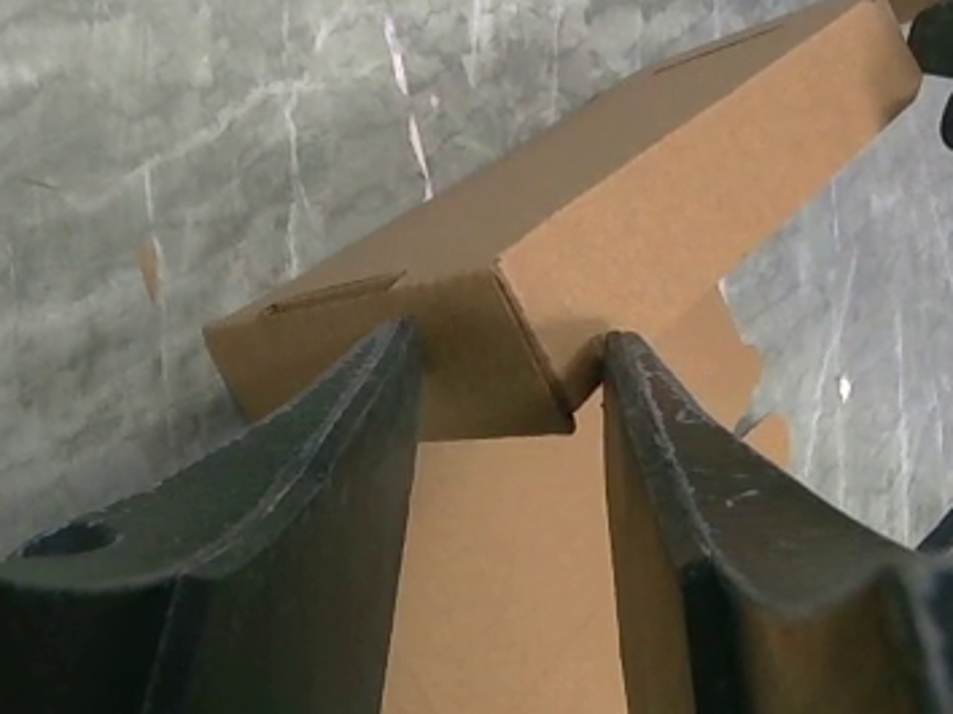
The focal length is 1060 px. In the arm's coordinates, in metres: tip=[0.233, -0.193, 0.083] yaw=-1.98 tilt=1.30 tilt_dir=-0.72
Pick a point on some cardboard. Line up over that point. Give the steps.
Cardboard: pixel (598, 230)
Spot straight below the gripper: (509, 350)
Error right in the image ≈ 0.008 m
Error up in the image ≈ 0.017 m
Image right, in the arm's axes = (cos(yaw), sin(yaw)) = (cos(-1.98), sin(-1.98)) = (-0.398, -0.917)
Image up, in the arm's axes = (-sin(yaw), cos(yaw)) = (0.917, -0.398)
Move = error right × image right + error up × image up = 0.008 × (-0.398, -0.917) + 0.017 × (0.917, -0.398) = (0.012, -0.014) m
New position = tip + move = (0.233, -0.193) + (0.012, -0.014) = (0.245, -0.207) m
Distance to move = √(0.012² + (-0.014)²) = 0.018 m
Already lined up (within 0.02 m)? 0.018 < 0.02, so yes
